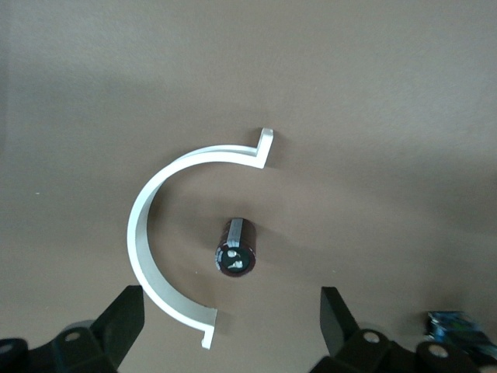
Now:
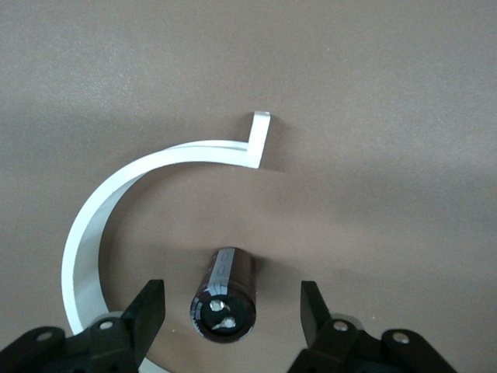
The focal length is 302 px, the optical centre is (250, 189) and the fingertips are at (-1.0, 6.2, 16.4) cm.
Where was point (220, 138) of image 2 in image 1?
[237, 144]
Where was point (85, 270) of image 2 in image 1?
[140, 228]
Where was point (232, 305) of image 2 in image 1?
[242, 253]
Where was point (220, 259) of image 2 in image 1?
[233, 225]
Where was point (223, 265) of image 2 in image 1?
[235, 229]
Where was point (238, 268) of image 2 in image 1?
[246, 232]
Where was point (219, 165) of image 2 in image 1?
[235, 162]
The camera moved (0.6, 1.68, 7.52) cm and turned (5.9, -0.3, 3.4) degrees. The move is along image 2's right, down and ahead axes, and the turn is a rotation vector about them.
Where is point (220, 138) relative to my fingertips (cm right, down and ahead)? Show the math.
Match in image 1: (237, 144)
Lens distortion: small
Without the rotation = (237, 144) rotated by (-5.9, 0.3, -3.4) degrees = (237, 176)
Disparity in y = 176 - 138 = 38 px
Pixels from centre = 176 - 189 = -13 px
Depth = (focal length * move down - pixels from centre * move ahead) / disparity = (302 * 1.68 - (-13) * 7.52) / 38 = (507.36 - (-97.76)) / 38 = 605.12 / 38 = 15.9 cm
Right of the camera = (x - centre x) * depth / focal length = (220 - 250) * 15.9 / 302 = -1.6 cm
Down from the camera = (y - centre y) * depth / focal length = (138 - 189) * 15.9 / 302 = -2.7 cm
Offset = (right, down, depth) - fingertips = (-1.6, -2.7, 15.9) - (-1.0, 6.2, 16.4) = (-0.6, -8.9, -0.5) cm
Would the fingertips close on that exact spot? no
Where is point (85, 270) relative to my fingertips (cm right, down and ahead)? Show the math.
Match in image 1: (140, 228)
Lens distortion: small
Without the rotation = (140, 228) rotated by (-5.9, 0.3, -3.4) degrees = (143, 267)
Disparity in x = 143 - 85 = 58 px
Pixels from centre = 143 - 250 = -107 px
Depth = (focal length * move right - pixels from centre * move ahead) / disparity = (302 * 0.6 - (-107) * 7.52) / 58 = (181.2 - (-804.64)) / 58 = 985.84 / 58 = 17.0 cm
Right of the camera = (x - centre x) * depth / focal length = (85 - 250) * 17.0 / 302 = -9.3 cm
Down from the camera = (y - centre y) * depth / focal length = (270 - 189) * 17.0 / 302 = 4.6 cm
Offset = (right, down, depth) - fingertips = (-9.3, 4.6, 17.0) - (-1.0, 6.2, 16.4) = (-8.3, -1.6, 0.6) cm
Would the fingertips close on that exact spot? no
